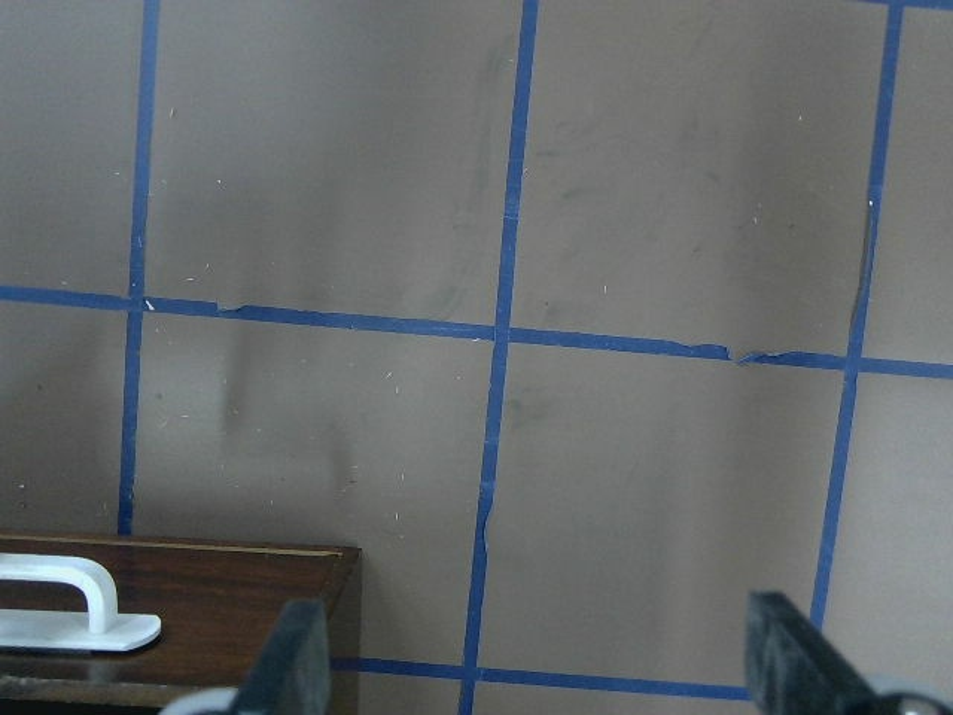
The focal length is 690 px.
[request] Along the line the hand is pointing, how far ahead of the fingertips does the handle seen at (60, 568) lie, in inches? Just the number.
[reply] 7.0
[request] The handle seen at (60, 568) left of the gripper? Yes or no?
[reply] yes
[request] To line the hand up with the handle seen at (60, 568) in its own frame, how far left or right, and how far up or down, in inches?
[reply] 8.8 left, 2.6 down
